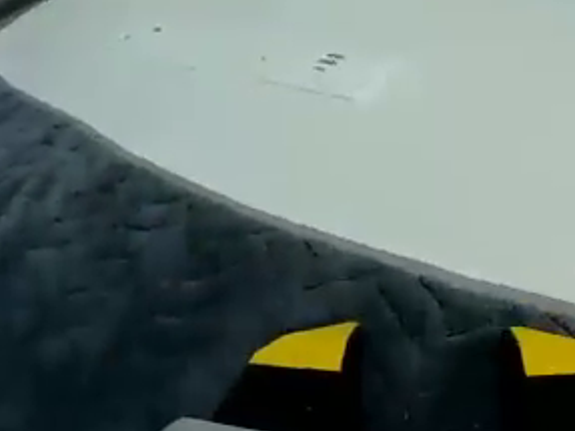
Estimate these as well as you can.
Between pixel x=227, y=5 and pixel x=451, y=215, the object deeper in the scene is pixel x=227, y=5.
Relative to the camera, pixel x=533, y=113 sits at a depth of 19.2 centimetres.
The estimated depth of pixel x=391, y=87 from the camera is 23.1 centimetres.
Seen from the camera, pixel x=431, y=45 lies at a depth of 26.1 centimetres.
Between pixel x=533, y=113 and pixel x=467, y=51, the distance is 8.1 centimetres.
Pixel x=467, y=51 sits 24.8 centimetres from the camera.
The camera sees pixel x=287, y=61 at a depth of 27.7 centimetres.
